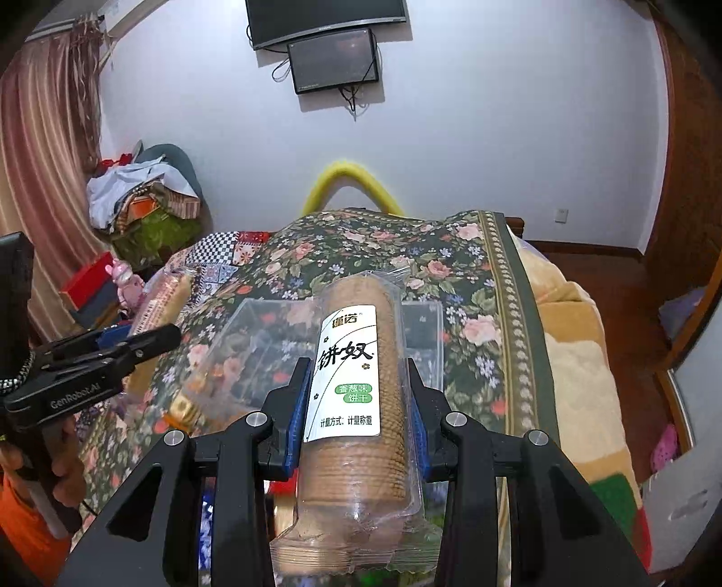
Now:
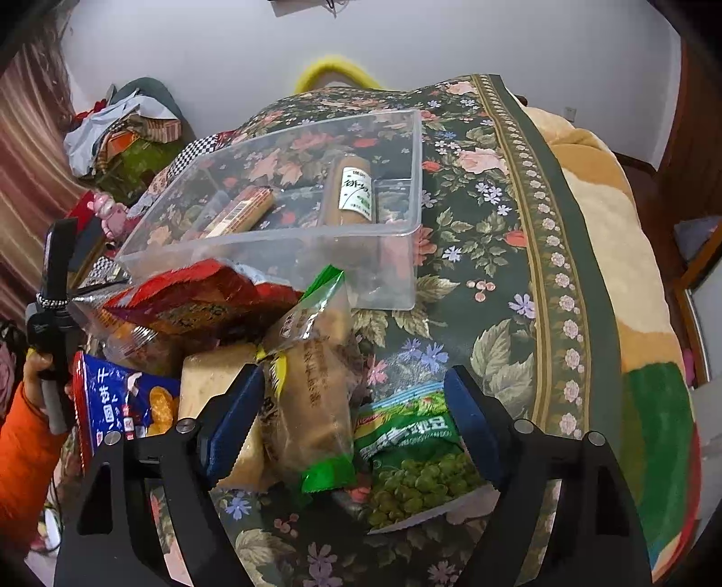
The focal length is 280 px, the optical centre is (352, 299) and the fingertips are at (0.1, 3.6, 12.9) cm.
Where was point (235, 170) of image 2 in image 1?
[272, 308]
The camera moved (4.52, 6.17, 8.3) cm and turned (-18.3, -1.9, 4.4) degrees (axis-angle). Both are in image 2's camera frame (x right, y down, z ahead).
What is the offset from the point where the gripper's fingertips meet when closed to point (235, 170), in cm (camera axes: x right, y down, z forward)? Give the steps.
In image 1: (272, 308)
Lens distortion: too large to triangulate
Depth ~ 26.9 cm
Right of the camera ~ -13.1 cm
Down from the camera ~ -14.4 cm
Offset = (right, down, depth) - fingertips = (-13.1, -14.4, 26.9) - (0.1, 3.6, 12.9) = (-13.2, -18.0, 14.0) cm
Between the fingers? no
